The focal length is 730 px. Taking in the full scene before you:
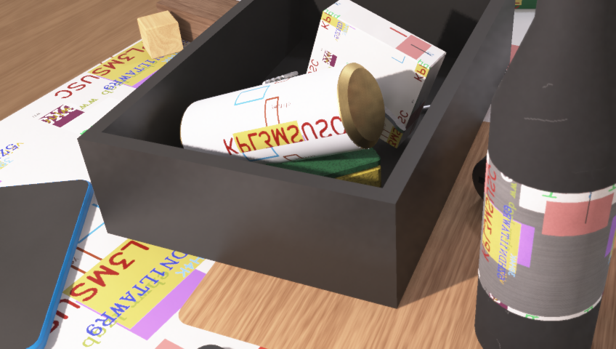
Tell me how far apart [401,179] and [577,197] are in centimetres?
10.3

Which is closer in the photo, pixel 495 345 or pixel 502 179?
pixel 502 179

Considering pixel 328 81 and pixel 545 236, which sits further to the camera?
pixel 328 81

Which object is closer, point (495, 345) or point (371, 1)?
point (495, 345)

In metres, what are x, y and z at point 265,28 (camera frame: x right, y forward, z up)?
(-0.036, 0.614, 0.122)

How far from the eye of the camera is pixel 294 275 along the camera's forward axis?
429mm

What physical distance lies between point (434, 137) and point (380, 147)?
117 mm

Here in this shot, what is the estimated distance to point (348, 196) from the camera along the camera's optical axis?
0.375 metres

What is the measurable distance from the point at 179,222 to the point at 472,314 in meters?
0.180

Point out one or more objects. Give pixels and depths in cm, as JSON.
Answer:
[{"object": "cube", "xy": [160, 34], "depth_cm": 67.4}, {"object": "box", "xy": [383, 57], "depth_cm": 48.6}, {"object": "can", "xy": [290, 118], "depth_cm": 44.4}]

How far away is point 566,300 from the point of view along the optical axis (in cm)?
33.4

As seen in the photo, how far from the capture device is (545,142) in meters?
0.287

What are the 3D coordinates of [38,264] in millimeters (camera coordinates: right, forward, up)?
(-166, 452, -55)

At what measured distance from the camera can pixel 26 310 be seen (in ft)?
1.381

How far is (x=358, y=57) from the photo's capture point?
497 millimetres

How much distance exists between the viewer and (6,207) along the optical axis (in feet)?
1.649

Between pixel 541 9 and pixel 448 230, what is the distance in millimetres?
204

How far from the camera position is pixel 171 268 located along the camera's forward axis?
0.452 m
